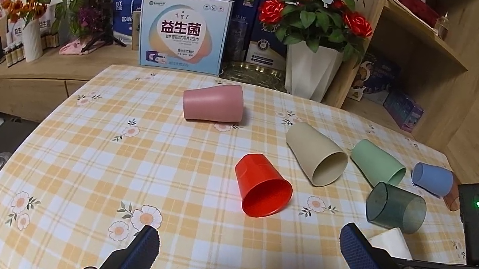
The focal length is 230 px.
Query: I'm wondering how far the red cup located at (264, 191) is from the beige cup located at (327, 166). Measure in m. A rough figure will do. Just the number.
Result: 0.13
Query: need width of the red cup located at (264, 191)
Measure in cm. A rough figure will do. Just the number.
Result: 6
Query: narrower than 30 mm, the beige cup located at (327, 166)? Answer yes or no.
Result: no
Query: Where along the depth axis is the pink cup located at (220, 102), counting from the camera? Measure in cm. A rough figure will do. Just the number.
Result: 38
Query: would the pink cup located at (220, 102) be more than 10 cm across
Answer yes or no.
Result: no
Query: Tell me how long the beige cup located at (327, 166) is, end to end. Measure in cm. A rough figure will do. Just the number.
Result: 12
